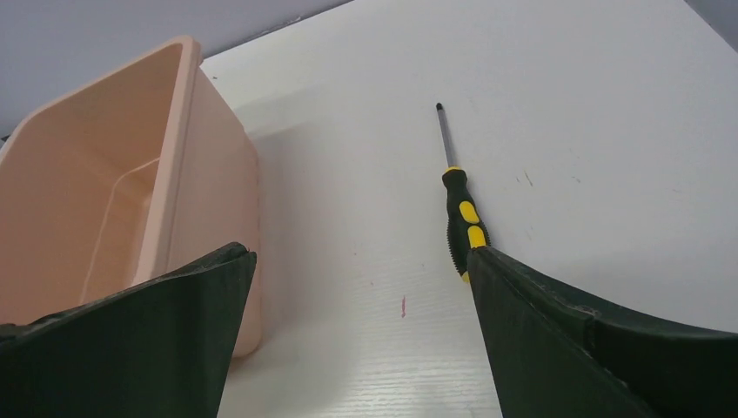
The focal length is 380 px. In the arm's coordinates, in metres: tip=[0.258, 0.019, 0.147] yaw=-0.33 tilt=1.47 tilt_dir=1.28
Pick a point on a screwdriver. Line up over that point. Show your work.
Screwdriver: at (461, 217)
Going straight down, the gripper lands at: (435, 341)
Gap right in the image ≈ 0.033 m
Gap up in the image ≈ 0.082 m
Image right, in the arm's axes = (cos(yaw), sin(yaw)) = (cos(-0.33), sin(-0.33)) = (0.946, -0.324)
Image up, in the arm's axes = (-sin(yaw), cos(yaw)) = (0.324, 0.946)
Move = gap right × image right + gap up × image up = 0.033 × (0.946, -0.324) + 0.082 × (0.324, 0.946) = (0.058, 0.067) m
Target = tip + move = (0.258, 0.019) + (0.058, 0.067) = (0.316, 0.086) m
Length of the move = √(0.058² + 0.067²) = 0.089 m
Lined up to begin with (within 0.02 m)? 0.089 ≥ 0.02, so no
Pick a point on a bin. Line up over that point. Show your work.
Bin: at (221, 165)
Going straight down, the gripper lands at: (435, 341)
Gap right in the image ≈ -0.155 m
Gap up in the image ≈ 0.142 m
Image right, in the arm's axes = (cos(yaw), sin(yaw)) = (cos(-0.33), sin(-0.33)) = (0.946, -0.324)
Image up, in the arm's axes = (-sin(yaw), cos(yaw)) = (0.324, 0.946)
Move = gap right × image right + gap up × image up = -0.155 × (0.946, -0.324) + 0.142 × (0.324, 0.946) = (-0.101, 0.185) m
Target = tip + move = (0.258, 0.019) + (-0.101, 0.185) = (0.157, 0.204) m
Length of the move = √((-0.101)² + 0.185²) = 0.211 m
Lined up to begin with (within 0.02 m)? 0.211 ≥ 0.02, so no
